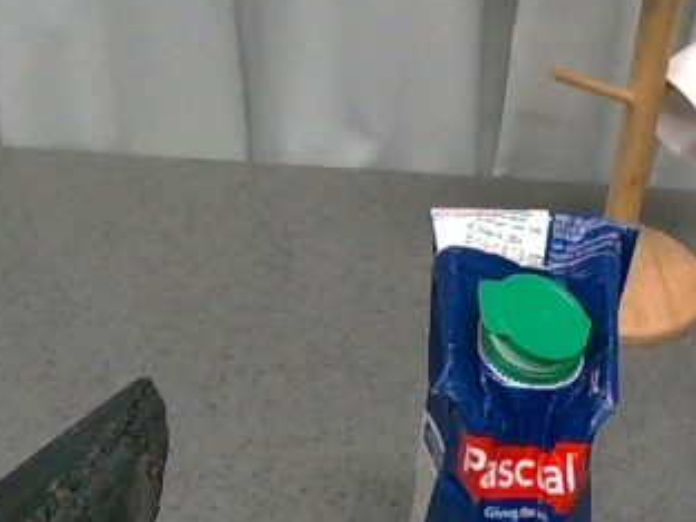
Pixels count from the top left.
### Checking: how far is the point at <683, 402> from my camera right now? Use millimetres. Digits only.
495

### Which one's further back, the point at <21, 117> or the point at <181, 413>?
point at <21, 117>

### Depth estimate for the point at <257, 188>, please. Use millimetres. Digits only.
695

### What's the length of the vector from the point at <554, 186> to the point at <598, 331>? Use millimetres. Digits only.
459

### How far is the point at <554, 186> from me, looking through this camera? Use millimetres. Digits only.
697

